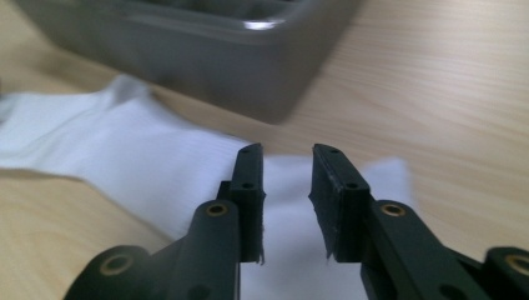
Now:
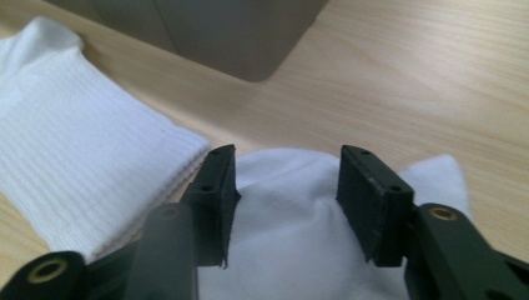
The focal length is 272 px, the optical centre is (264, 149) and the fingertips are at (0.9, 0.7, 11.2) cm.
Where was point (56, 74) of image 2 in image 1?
[135, 111]
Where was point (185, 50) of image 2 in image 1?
[219, 102]
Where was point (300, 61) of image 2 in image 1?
[310, 106]
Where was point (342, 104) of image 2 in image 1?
[346, 138]
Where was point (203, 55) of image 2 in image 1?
[234, 105]
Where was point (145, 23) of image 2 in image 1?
[192, 83]
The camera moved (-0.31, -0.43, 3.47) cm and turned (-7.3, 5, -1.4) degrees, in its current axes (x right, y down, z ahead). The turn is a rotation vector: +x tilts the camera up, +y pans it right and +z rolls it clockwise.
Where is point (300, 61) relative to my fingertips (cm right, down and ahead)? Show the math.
In image 1: (310, 106)
Lens distortion: small, but the shift is too small to rely on once the turn is undone
Depth by eye ≈ 15.7 cm
Right of the camera = (x - centre x) · depth / focal length = (300 - 264) · 15.7 / 272 = 2.1 cm
Down from the camera = (y - centre y) · depth / focal length = (61 - 149) · 15.7 / 272 = -5.1 cm
Offset = (right, down, depth) - fingertips = (2.1, -5.1, 15.7) - (0.9, 0.7, 11.2) = (1.2, -5.8, 4.5) cm
Is that point where the fingertips would close? no
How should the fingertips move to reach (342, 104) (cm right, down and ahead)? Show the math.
In image 1: (346, 138)
Lens distortion: small
Corrected for the turn = (346, 138) rotated by (7.3, -5, 1.4) degrees = (322, 105)
Parallax in x = 322 - 342 = -20 px
Pixels from centre = 322 - 264 = 58 px
Depth = (focal length · move right - pixels from centre · move ahead) / parallax = (272 · (-0.31) - 58 · 3.47) / (-20) = (-84.32 - 201.26) / (-20) = -285.58 / (-20) = 14.3 cm
Right of the camera = (x - centre x) · depth / focal length = (342 - 264) · 14.3 / 272 = 4.1 cm
Down from the camera = (y - centre y) · depth / focal length = (104 - 149) · 14.3 / 272 = -2.4 cm
Offset = (right, down, depth) - fingertips = (4.1, -2.4, 14.3) - (0.9, 0.7, 11.2) = (3.2, -3.1, 3.1) cm
Is that point where the fingertips would close? no
